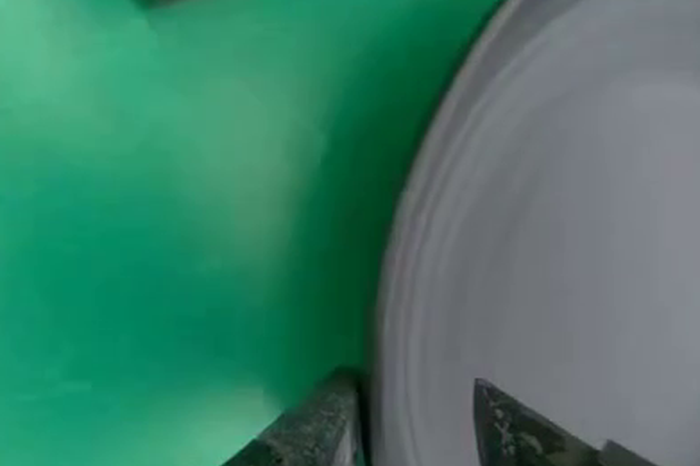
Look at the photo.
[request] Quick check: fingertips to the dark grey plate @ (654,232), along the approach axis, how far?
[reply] About 5.0 cm along the axis.
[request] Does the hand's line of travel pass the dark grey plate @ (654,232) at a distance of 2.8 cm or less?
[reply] no
